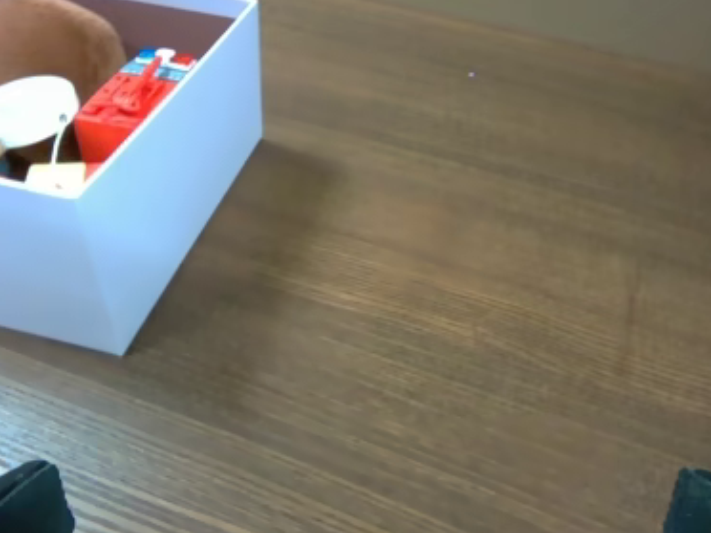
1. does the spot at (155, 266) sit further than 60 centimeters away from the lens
Nope.
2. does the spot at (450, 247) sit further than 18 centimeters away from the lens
Yep.
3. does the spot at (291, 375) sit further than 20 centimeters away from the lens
Yep.
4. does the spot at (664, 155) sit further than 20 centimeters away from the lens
Yep.
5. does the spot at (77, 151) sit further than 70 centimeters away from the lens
Nope.
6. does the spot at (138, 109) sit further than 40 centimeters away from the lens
Nope.
